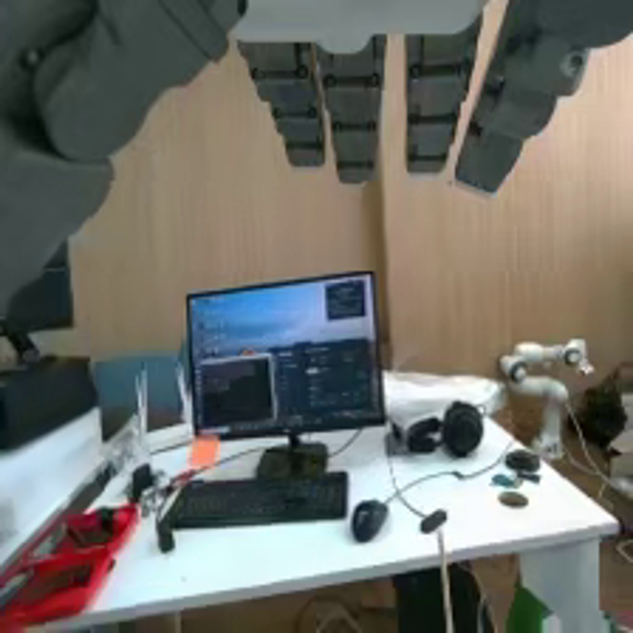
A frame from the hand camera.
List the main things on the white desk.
Monitor, keyboard, mouse, headphones, cables, red object, small dark round items
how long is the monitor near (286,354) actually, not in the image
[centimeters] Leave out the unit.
53.1
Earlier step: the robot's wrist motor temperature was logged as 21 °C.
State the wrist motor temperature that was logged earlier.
21 °C
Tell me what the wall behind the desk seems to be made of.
Wood or wood-look panels
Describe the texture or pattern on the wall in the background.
It has a light tan, wood-like surface with a fine vertical grain.
